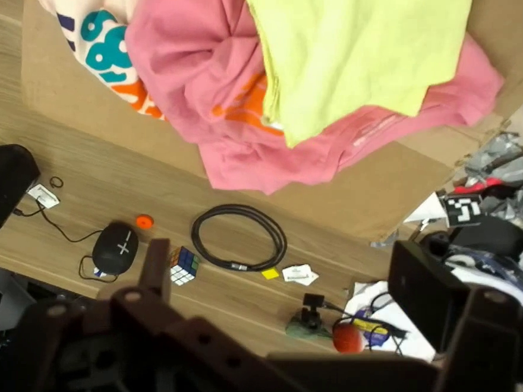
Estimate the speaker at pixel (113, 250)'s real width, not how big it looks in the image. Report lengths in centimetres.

9.4

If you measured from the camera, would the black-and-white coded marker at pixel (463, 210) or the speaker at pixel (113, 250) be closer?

black-and-white coded marker

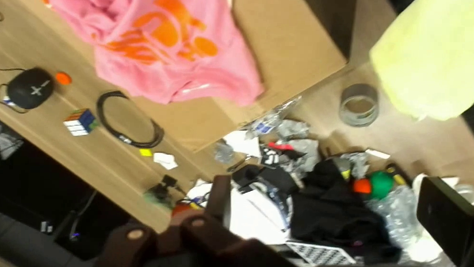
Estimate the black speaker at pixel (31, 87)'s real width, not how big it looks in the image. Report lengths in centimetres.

12.0

